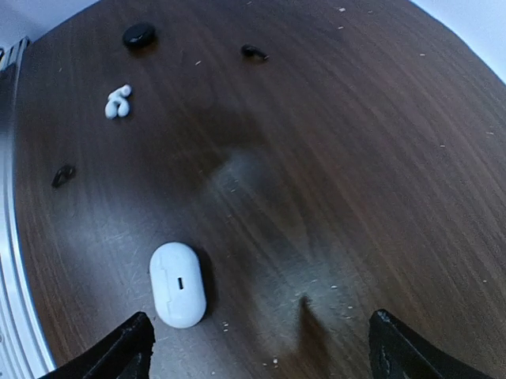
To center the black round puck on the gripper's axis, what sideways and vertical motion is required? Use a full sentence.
The planar move that aligns the end effector with the black round puck is 0.163 m left and 0.157 m up.
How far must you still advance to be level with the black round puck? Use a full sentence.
The forward distance from the fingertips along the gripper's axis to the black round puck is 0.297 m.
